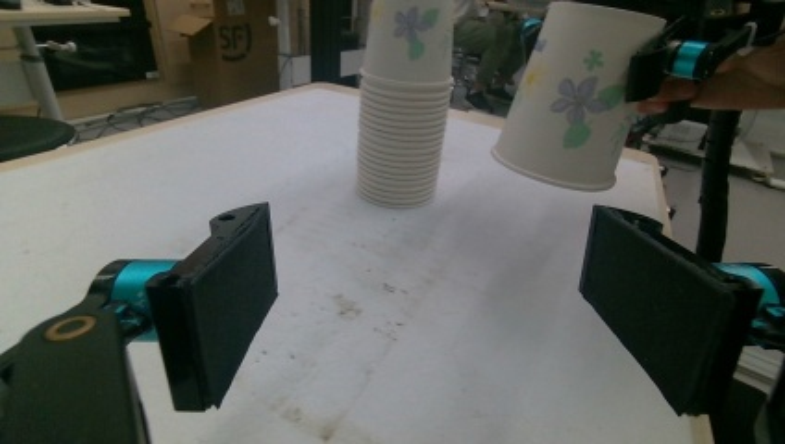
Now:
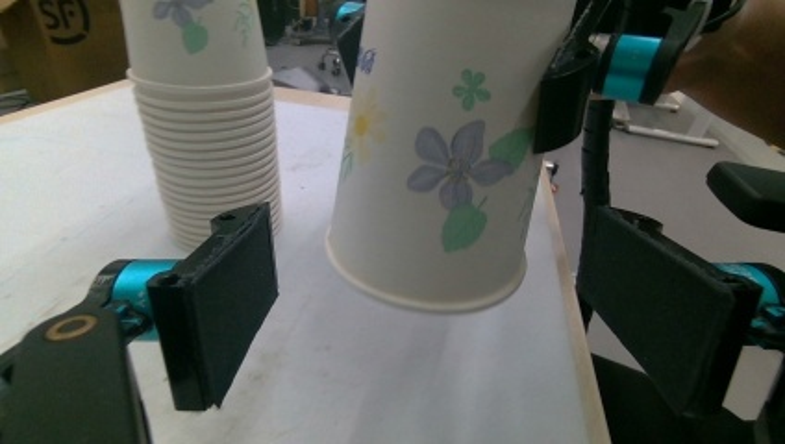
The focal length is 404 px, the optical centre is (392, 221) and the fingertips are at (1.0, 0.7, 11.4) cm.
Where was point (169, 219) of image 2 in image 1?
[360, 178]
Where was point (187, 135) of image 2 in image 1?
[395, 116]
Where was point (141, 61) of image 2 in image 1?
[376, 64]
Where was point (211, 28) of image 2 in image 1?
[427, 44]
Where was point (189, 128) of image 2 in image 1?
[397, 111]
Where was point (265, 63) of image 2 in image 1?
[450, 73]
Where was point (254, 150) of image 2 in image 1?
[432, 133]
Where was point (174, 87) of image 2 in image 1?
[395, 82]
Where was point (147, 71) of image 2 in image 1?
[378, 70]
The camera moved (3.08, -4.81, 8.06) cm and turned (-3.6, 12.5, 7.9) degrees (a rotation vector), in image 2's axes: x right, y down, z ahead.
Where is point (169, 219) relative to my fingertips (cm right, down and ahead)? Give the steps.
In image 1: (360, 178)
Lens distortion: small
Corrected for the turn = (360, 178) rotated by (3.6, -12.5, -7.9) degrees = (260, 161)
Shift in x = 260 - 169 = 91 px
Pixels from centre = 260 - 392 = -132 px
Depth = (focal length * move right - pixels from centre * move ahead) / shift = (404 * 3.08 - (-132) * 8.06) / 91 = (1244.32 - (-1063.92)) / 91 = 2308.24 / 91 = 25.4 cm
Right of the camera ~ -14.2 cm
Down from the camera ~ -0.2 cm
From the fingertips = (right, down, depth) - fingertips = (-14.2, -0.2, 25.4) - (1.0, 0.7, 11.4) = (-15.2, -0.9, 14.0) cm
Would the fingertips close on that exact spot? no
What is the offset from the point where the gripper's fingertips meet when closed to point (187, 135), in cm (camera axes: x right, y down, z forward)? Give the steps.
In image 1: (395, 116)
Lens distortion: small
Corrected for the turn = (395, 116) rotated by (3.6, -12.5, -7.9) degrees = (288, 92)
Shift in x = 288 - 187 = 101 px
Pixels from centre = 288 - 392 = -104 px
Depth = (focal length * move right - pixels from centre * move ahead) / shift = (404 * 3.08 - (-104) * 8.06) / 101 = (1244.32 - (-838.24)) / 101 = 2082.56 / 101 = 20.6 cm
Right of the camera = (x - centre x) * depth / focal length = (187 - 392) * 20.6 / 404 = -10.5 cm
Down from the camera = (y - centre y) * depth / focal length = (135 - 221) * 20.6 / 404 = -4.4 cm
From the fingertips = (right, down, depth) - fingertips = (-10.5, -4.4, 20.6) - (1.0, 0.7, 11.4) = (-11.5, -5.1, 9.2) cm
Would the fingertips close on that exact spot? no
